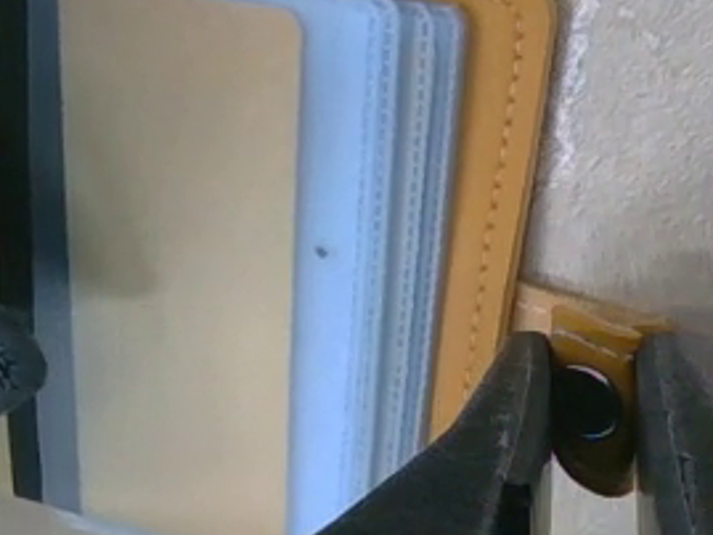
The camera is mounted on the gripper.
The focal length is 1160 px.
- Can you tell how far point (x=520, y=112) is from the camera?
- Approx. 15.0 centimetres
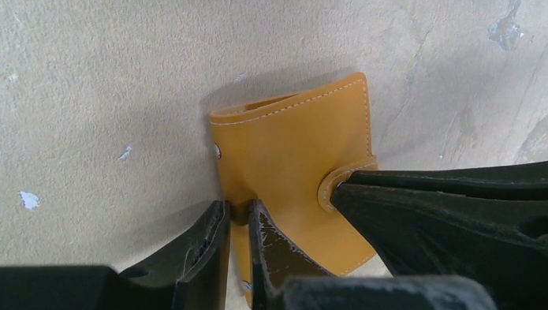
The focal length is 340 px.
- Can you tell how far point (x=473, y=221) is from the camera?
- Approx. 10.3 centimetres
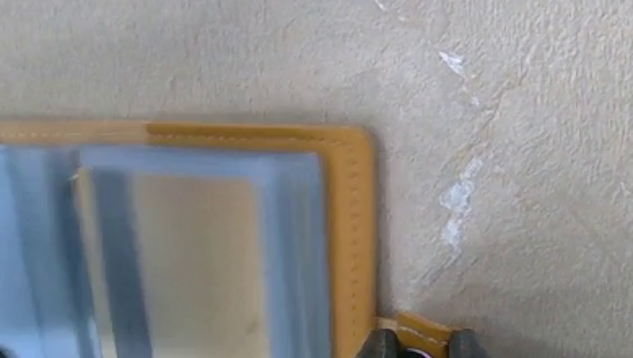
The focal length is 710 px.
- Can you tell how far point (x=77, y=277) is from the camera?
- Approx. 19.4 centimetres
